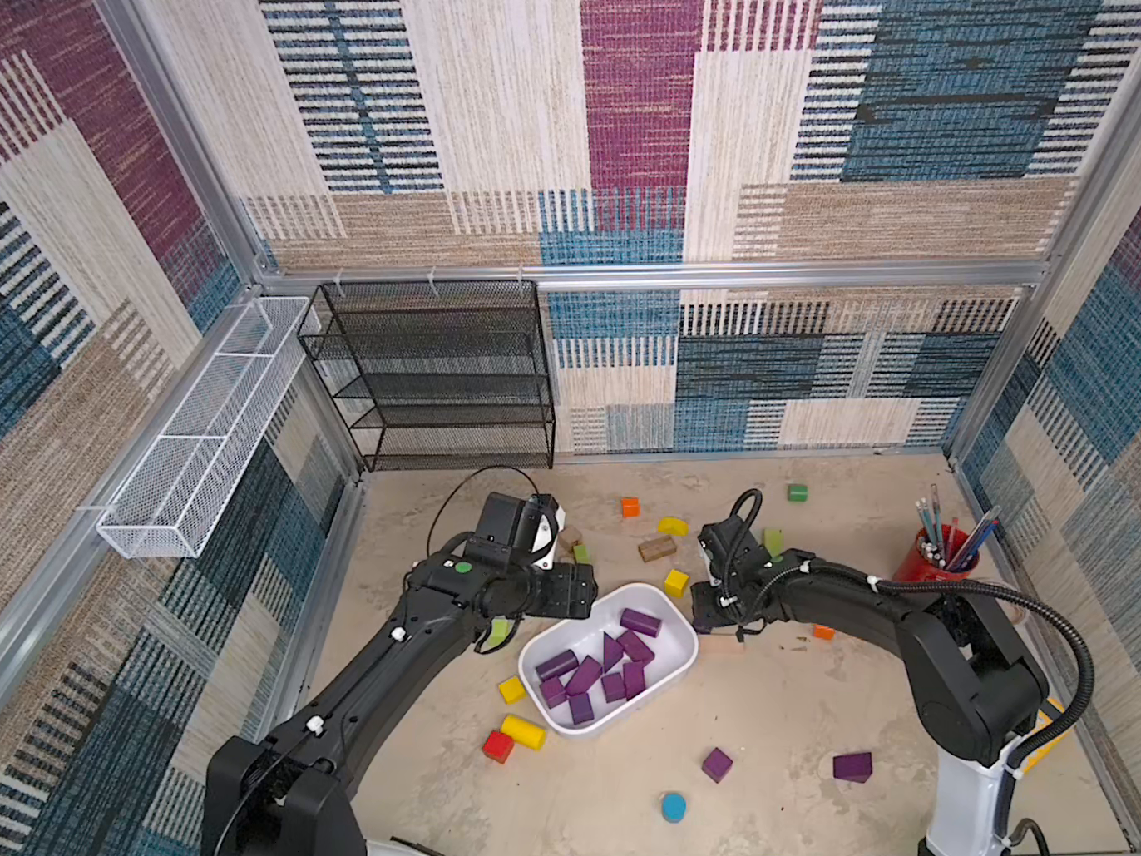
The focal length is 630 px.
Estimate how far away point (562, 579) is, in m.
0.745
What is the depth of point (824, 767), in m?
0.865
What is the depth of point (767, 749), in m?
0.875
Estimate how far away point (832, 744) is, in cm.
88.0
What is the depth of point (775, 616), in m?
0.723
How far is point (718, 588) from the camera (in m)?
0.873
